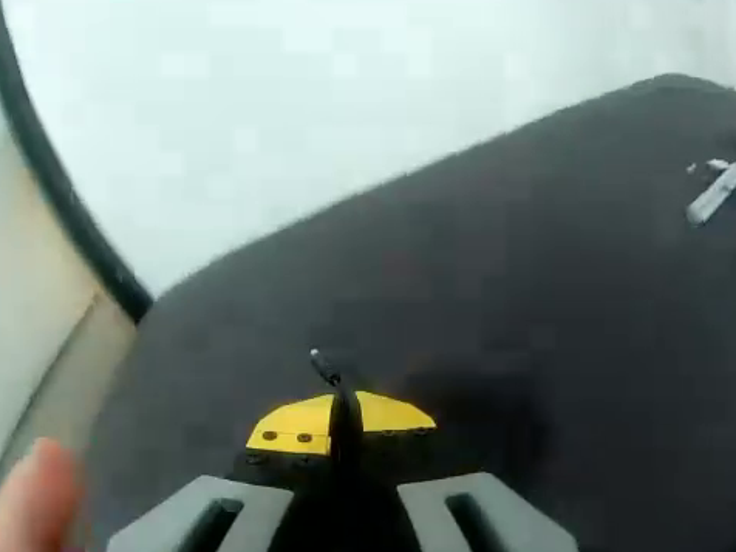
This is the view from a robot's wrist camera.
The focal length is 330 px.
measured depth of the surface at (194, 356) = 36.3 centimetres
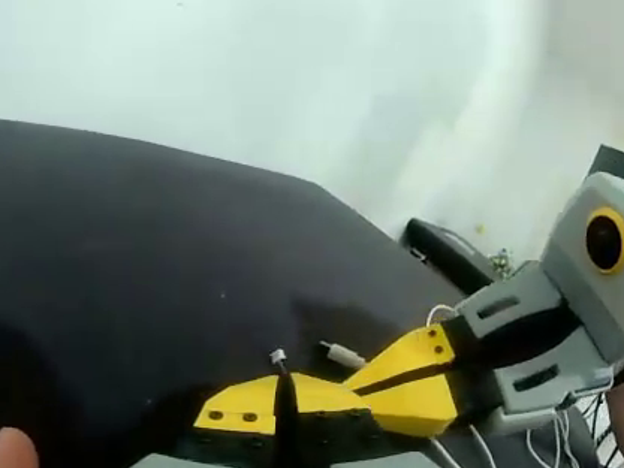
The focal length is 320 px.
measured depth of the surface at (57, 396) = 6.7 centimetres
